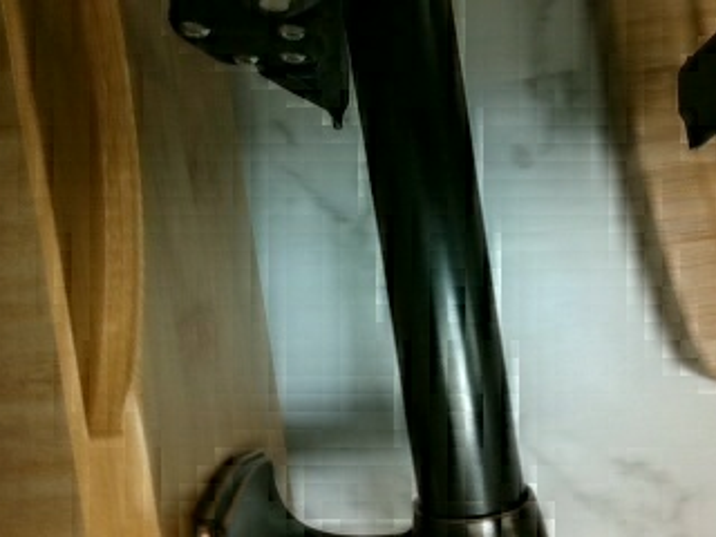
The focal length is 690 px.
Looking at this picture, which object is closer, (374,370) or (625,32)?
(625,32)

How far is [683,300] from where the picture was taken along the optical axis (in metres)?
0.199

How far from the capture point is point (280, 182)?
22.5 centimetres

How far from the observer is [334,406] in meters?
0.226

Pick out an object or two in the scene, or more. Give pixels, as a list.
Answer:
- glossy black handle [435,291]

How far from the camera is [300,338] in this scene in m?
0.226

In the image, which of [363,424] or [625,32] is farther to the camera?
[363,424]

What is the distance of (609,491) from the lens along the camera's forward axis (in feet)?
0.720

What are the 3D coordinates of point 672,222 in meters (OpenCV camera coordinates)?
(0.091, -0.013, 0.198)

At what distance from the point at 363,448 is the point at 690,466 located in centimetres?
10.4

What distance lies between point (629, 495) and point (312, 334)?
0.373 feet

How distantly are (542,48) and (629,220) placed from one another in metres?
0.061

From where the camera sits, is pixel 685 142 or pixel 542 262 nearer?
pixel 685 142

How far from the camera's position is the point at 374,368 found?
224mm

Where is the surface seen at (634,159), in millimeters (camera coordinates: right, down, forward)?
(83, -33, 205)

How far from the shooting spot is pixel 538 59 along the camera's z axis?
0.216 metres

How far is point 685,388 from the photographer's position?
0.216 m

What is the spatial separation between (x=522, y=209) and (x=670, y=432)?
85 mm
